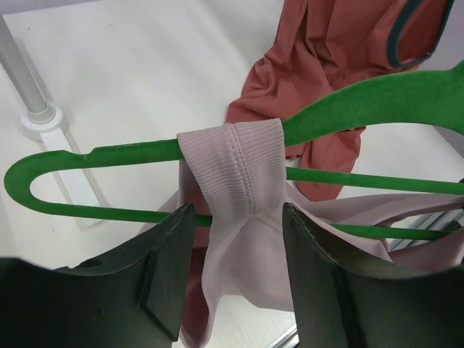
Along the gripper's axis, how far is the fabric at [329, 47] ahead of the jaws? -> around 0.406 m
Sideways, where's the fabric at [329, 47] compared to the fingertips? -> right by 0.159 m
